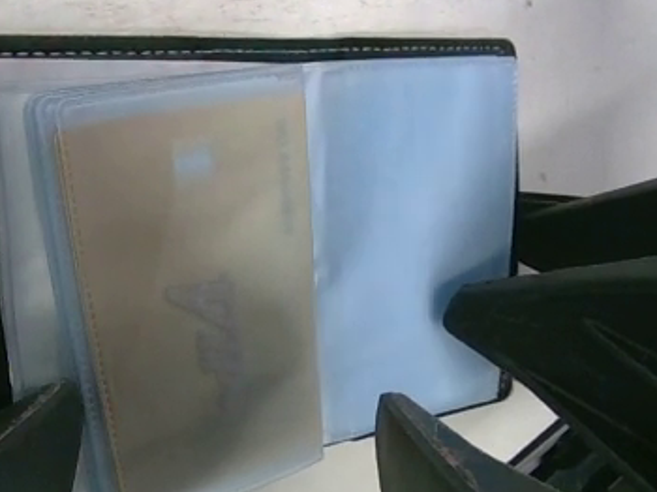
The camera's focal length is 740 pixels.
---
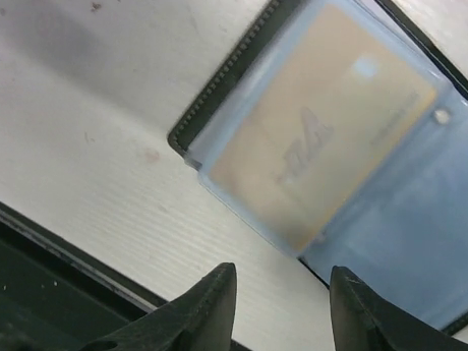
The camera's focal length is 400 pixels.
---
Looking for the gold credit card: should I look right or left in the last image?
Right
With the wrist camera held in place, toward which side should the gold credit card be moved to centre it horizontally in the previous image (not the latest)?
Right
